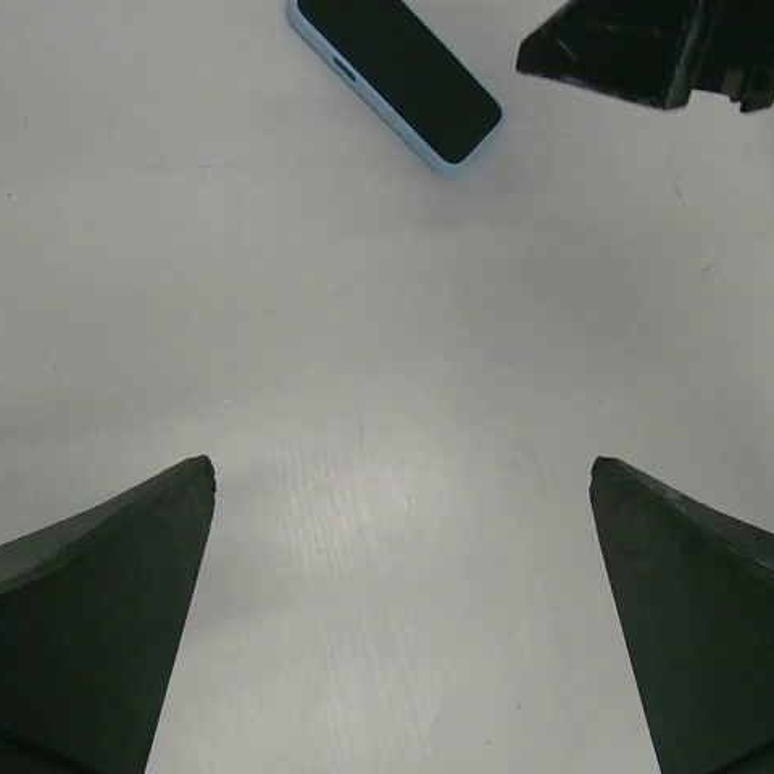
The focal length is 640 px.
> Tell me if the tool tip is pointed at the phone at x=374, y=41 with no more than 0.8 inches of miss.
No.
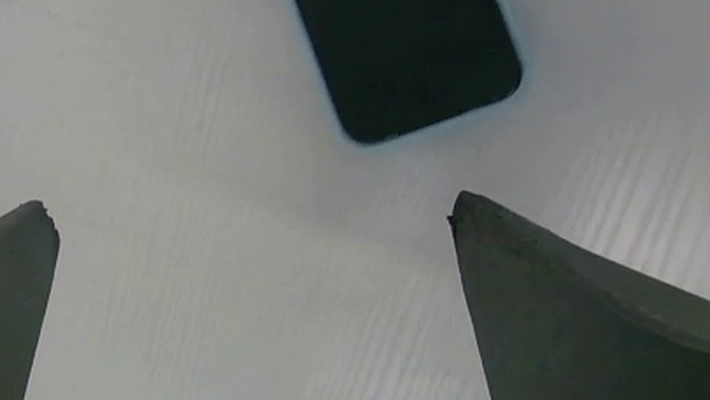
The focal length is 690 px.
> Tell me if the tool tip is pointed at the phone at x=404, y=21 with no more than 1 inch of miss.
No.
